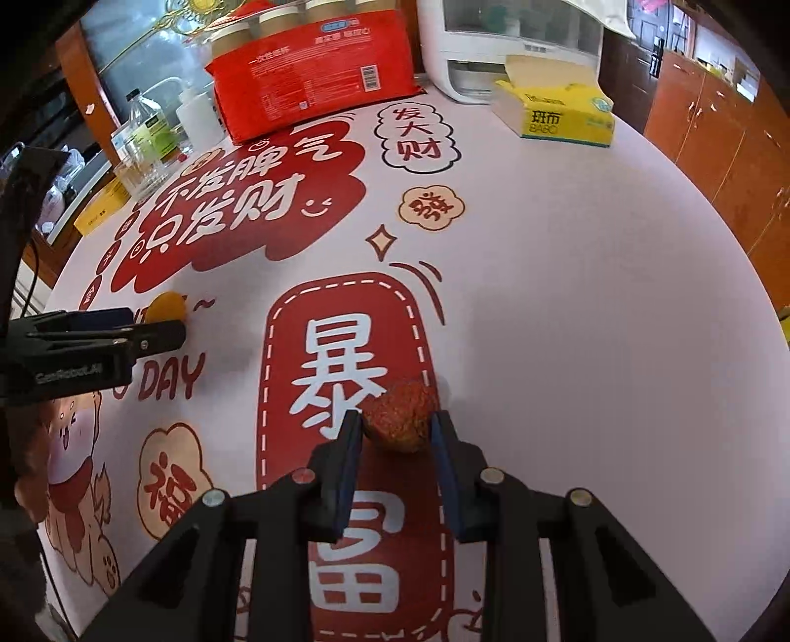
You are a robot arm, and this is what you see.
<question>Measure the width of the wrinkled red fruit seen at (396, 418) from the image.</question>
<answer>Approximately 3.2 cm</answer>
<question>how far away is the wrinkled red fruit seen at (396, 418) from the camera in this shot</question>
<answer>Approximately 11.8 cm</answer>
